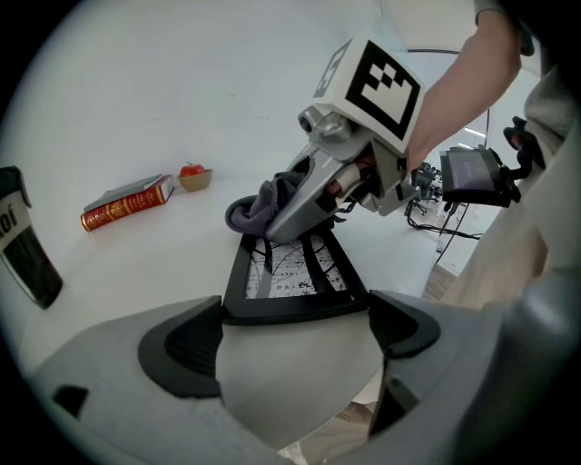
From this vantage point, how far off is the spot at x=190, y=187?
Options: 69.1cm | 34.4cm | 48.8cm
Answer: 34.4cm
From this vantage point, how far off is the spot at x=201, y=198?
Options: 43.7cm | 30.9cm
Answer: 30.9cm
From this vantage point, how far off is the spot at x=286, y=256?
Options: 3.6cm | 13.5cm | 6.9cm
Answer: 13.5cm
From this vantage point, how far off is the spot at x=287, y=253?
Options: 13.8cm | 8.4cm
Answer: 13.8cm
